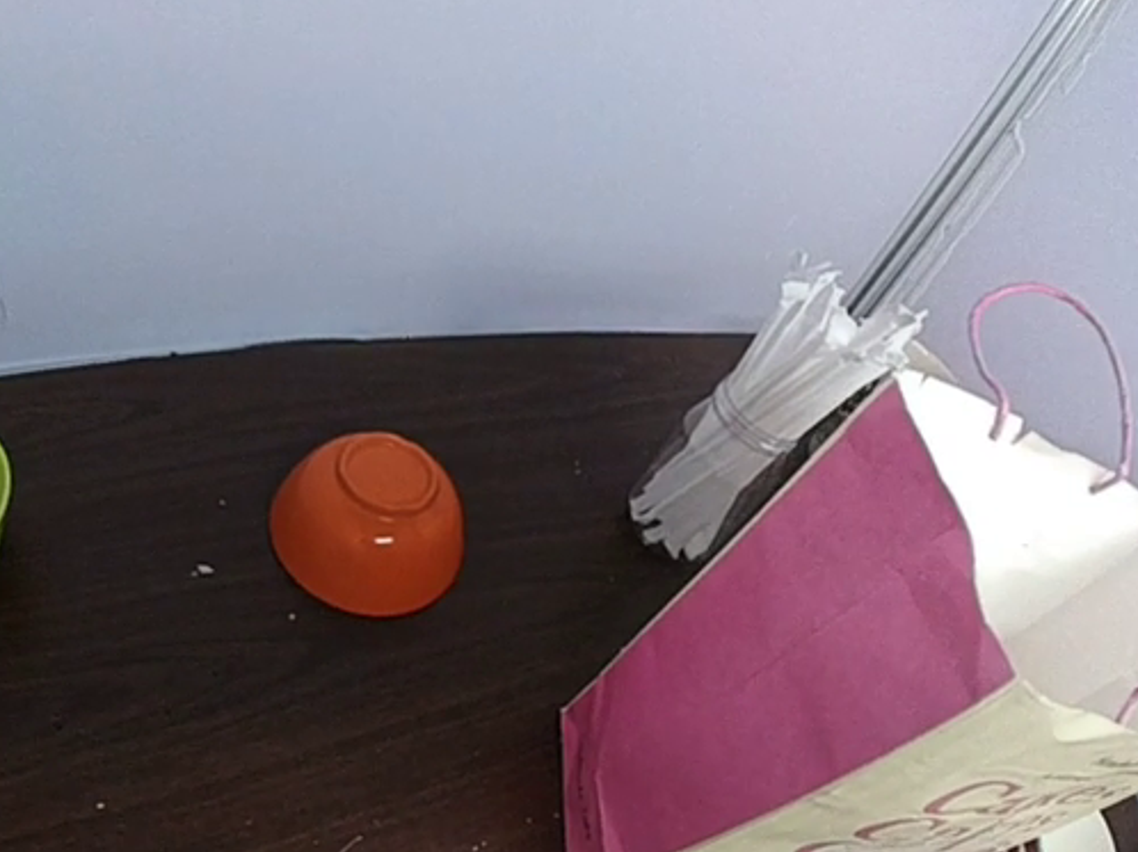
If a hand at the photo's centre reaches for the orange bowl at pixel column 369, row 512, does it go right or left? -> Left.
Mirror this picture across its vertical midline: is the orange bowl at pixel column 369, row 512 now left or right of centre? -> Right.
